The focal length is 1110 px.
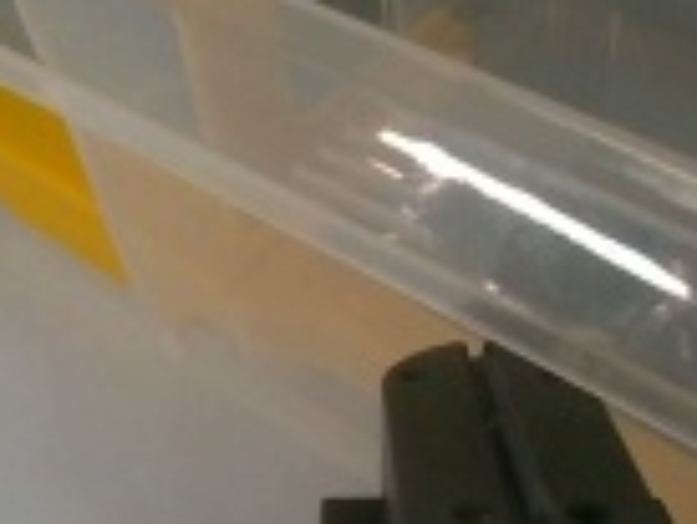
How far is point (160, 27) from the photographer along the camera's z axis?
93 mm

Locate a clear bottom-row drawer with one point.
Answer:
(623,262)

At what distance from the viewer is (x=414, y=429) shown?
95 millimetres

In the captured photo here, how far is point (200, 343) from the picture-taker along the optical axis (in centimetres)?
19.2

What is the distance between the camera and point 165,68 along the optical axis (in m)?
0.10

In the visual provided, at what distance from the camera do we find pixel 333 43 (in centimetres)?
8.2

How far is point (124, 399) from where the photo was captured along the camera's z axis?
0.641ft

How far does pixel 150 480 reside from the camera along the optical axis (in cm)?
18.4
